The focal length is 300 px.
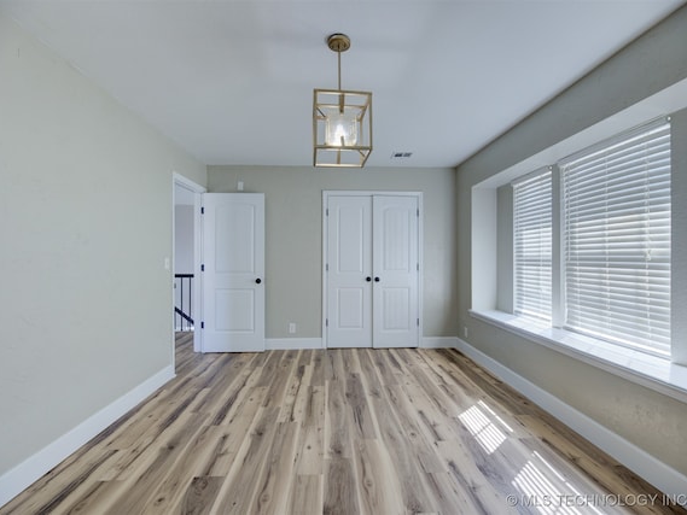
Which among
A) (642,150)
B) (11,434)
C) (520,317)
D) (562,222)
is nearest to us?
(11,434)

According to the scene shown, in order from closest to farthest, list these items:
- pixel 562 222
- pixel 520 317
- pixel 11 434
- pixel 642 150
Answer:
pixel 11 434 → pixel 642 150 → pixel 562 222 → pixel 520 317

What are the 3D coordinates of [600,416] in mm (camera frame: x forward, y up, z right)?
(1991, -1042, 1682)

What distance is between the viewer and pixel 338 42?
171 centimetres

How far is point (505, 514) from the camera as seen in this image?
146 centimetres

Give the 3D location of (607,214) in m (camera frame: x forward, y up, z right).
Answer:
(2.26, 0.32, 1.97)

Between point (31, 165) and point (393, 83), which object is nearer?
point (31, 165)

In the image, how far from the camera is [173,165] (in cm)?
322

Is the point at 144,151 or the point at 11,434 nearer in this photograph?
the point at 11,434

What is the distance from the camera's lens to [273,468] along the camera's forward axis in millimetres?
1772

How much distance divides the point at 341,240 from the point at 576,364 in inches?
109

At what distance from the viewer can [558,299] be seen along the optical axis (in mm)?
2724

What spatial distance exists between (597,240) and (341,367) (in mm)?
2651

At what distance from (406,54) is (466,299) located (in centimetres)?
303

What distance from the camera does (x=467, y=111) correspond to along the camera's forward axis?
8.46 feet

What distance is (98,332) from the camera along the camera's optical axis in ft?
7.05

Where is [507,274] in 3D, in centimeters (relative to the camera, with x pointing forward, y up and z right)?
(358, -20, 194)

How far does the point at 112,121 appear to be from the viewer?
7.60 feet

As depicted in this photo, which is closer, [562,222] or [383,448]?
[383,448]

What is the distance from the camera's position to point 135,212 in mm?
2596

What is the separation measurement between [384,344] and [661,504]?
280 cm

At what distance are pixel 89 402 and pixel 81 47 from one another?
89.6 inches

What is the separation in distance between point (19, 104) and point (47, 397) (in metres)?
1.65
